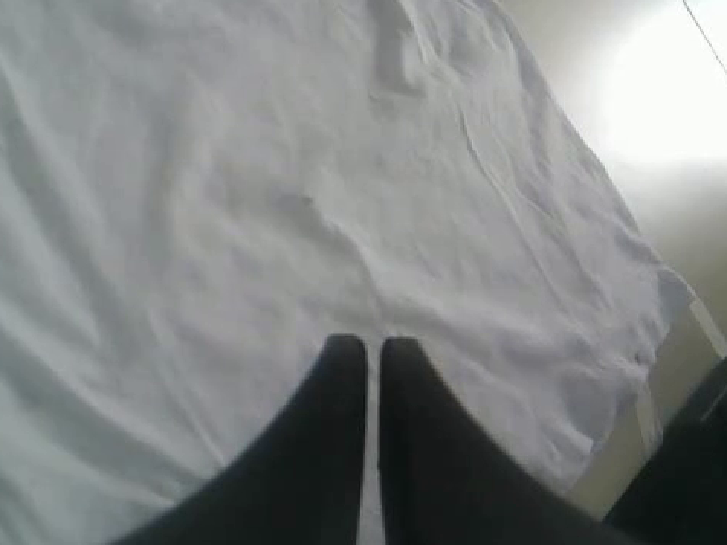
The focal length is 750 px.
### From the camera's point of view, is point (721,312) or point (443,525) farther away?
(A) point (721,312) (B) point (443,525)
(A)

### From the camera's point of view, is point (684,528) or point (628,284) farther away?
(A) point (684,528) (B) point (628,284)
(B)

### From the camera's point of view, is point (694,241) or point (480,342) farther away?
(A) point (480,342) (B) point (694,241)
(B)

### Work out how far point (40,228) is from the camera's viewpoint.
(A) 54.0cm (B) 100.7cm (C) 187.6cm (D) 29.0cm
(D)

